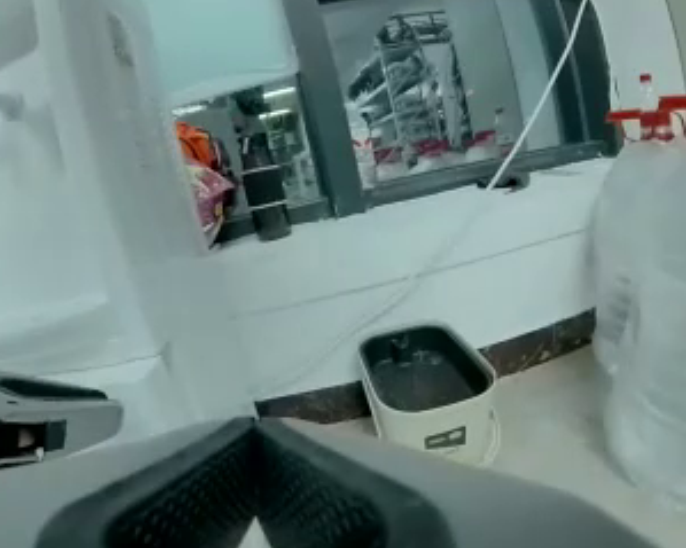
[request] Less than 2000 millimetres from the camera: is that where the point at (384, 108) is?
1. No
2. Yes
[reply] 2
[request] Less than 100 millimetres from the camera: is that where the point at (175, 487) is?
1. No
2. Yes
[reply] 2
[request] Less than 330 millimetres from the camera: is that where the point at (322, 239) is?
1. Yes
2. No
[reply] 2
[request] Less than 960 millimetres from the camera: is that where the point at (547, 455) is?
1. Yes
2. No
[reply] 1
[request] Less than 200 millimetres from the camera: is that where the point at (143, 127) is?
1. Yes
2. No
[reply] 2
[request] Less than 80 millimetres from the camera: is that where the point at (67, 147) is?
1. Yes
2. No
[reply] 2
